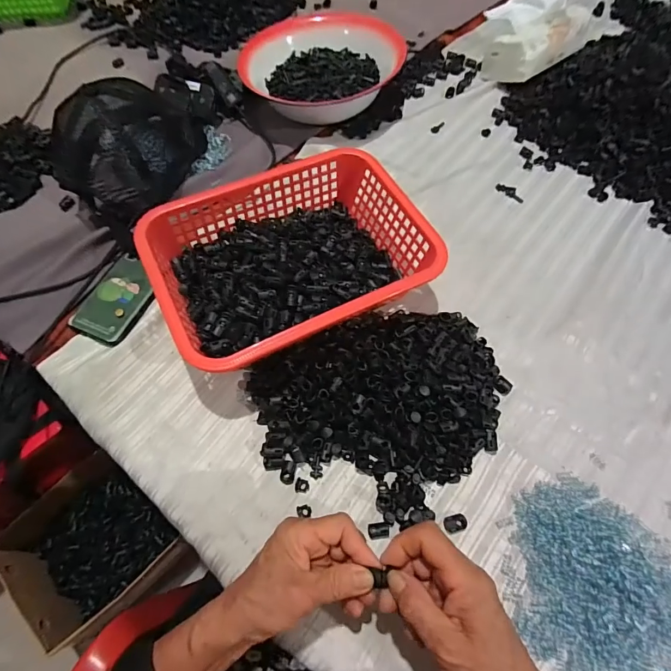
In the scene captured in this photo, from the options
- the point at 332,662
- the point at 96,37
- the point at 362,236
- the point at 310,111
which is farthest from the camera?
the point at 96,37

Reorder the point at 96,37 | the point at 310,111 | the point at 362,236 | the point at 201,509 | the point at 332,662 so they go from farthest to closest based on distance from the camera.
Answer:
the point at 96,37, the point at 310,111, the point at 362,236, the point at 201,509, the point at 332,662

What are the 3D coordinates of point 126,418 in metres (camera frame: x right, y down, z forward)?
(-0.224, 0.090, 0.415)

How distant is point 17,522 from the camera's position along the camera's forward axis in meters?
0.650

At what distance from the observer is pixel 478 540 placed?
37.5cm

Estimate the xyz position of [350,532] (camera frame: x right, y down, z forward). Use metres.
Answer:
(0.011, 0.149, 0.294)

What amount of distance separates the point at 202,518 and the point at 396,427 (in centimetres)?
20.8

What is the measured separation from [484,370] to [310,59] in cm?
59.3

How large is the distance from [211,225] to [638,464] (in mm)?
535

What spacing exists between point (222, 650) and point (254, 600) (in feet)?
0.146

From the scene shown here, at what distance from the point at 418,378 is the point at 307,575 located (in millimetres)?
218

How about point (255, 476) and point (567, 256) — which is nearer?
point (255, 476)

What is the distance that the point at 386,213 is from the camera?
0.500 metres

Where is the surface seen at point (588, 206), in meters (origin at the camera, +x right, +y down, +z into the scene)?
(0.351, -0.177, 0.582)

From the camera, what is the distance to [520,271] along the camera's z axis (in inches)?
20.87

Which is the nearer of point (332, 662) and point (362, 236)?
point (332, 662)

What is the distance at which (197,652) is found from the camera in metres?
0.257

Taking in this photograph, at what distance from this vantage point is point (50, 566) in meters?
0.692

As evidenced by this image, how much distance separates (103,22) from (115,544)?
997 millimetres

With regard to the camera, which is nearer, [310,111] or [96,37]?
[310,111]

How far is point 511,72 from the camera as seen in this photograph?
26.57 inches

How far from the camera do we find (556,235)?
559mm

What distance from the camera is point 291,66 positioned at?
2.253ft
